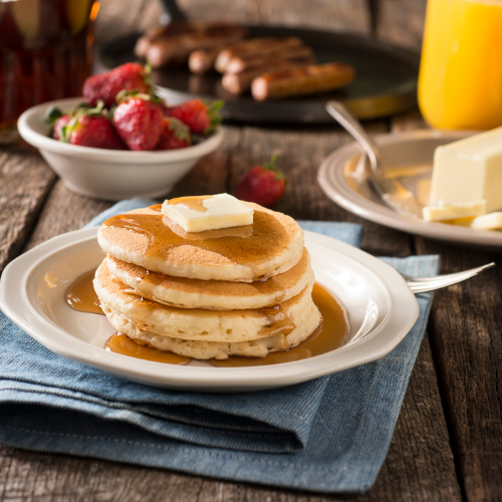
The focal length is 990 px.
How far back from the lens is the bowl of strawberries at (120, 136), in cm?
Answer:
66.7
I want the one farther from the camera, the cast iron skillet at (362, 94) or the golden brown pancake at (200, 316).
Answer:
cast iron skillet
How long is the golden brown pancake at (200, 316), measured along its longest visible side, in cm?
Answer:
9.9
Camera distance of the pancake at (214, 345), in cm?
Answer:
48.6
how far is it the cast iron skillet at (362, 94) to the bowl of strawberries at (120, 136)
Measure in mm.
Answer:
291
